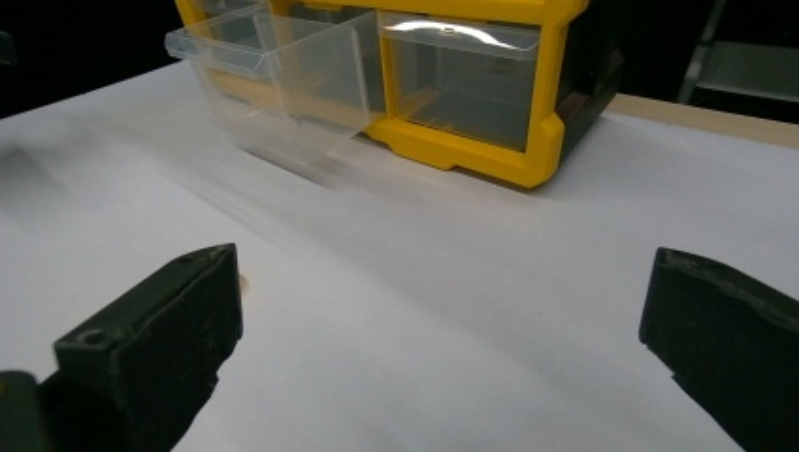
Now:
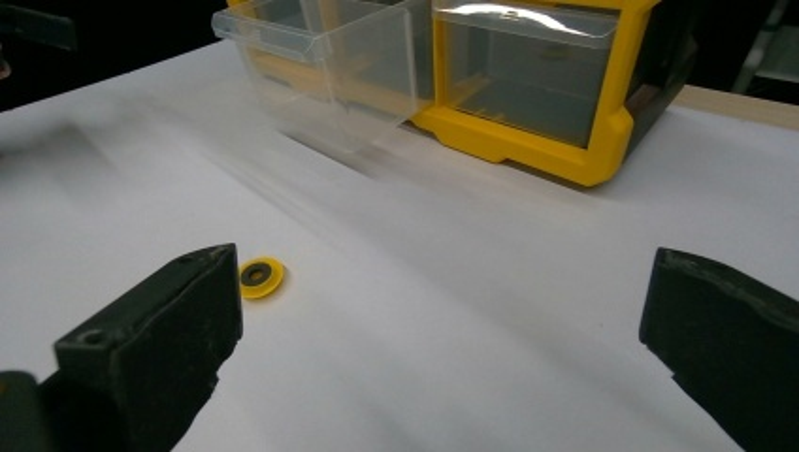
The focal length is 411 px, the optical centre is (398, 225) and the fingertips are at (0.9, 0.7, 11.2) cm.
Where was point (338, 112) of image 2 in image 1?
[290, 124]
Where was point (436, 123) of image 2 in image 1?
[388, 134]
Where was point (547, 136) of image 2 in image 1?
[491, 143]
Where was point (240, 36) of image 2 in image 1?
[193, 55]
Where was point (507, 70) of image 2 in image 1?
[456, 84]
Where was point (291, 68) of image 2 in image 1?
[247, 86]
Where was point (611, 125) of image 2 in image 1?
[544, 129]
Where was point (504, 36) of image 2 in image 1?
[449, 52]
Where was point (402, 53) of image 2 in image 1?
[352, 69]
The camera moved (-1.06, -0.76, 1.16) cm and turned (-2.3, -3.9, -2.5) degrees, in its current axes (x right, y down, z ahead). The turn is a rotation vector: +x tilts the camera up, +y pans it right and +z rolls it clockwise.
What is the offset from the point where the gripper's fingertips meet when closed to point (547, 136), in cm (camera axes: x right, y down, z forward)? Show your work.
Same point in image 1: (491, 143)
Lens distortion: small
Corrected for the turn = (491, 143) rotated by (2.3, 3.9, 2.5) degrees = (526, 129)
Disparity in x = 526 − 547 = -21 px
Pixels from centre = 526 − 398 = 128 px
Depth = (focal length × move right − pixels from centre × move ahead) ÷ disparity = (411 × (-1.06) − 128 × 1.16) ÷ (-21) = (-435.66 − 148.48) ÷ (-21) = -584.14 ÷ (-21) = 27.8 cm
Right of the camera = (x − centre x) × depth ÷ focal length = (547 − 398) × 27.8 ÷ 411 = 10.1 cm
Down from the camera = (y − centre y) × depth ÷ focal length = (136 − 225) × 27.8 ÷ 411 = -6.0 cm
Offset = (right, down, depth) − fingertips = (10.1, -6.0, 27.8) − (0.9, 0.7, 11.2) = (9.2, -6.7, 16.6) cm
Would closing now pinch that exact spot? no
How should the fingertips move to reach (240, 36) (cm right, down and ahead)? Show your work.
Same point in image 1: (193, 55)
Lens distortion: small
Corrected for the turn = (193, 55) rotated by (2.3, 3.9, 2.5) degrees = (231, 33)
Disparity in x = 231 − 240 = -9 px, too small to triangulate
Depth ≈ 26.9 cm
Right of the camera ≈ -10.5 cm
Down from the camera ≈ -12.5 cm
Offset = (right, down, depth) − fingertips = (-10.5, -12.5, 26.9) − (0.9, 0.7, 11.2) = (-11.4, -13.2, 15.7) cm
Would closing now pinch that exact spot? no
